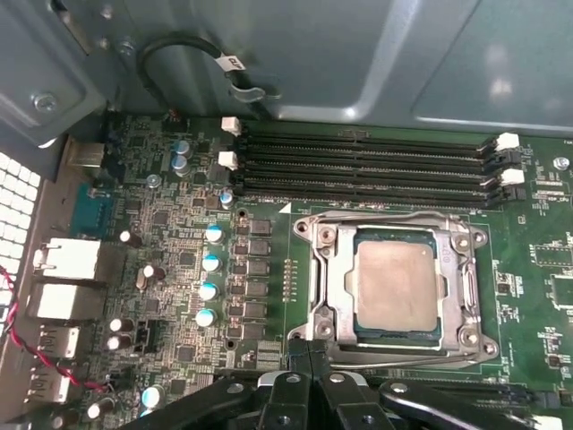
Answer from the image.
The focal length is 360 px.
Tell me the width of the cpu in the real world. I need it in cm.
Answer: approx. 4.1 cm
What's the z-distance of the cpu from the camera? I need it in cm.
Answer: approx. 17.3 cm
